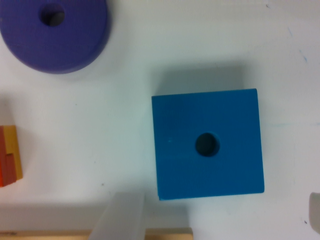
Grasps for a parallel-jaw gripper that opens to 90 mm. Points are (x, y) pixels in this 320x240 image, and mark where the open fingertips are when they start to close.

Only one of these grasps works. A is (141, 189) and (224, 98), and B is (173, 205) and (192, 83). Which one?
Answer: B

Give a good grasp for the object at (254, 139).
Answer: [[140, 146], [264, 138]]

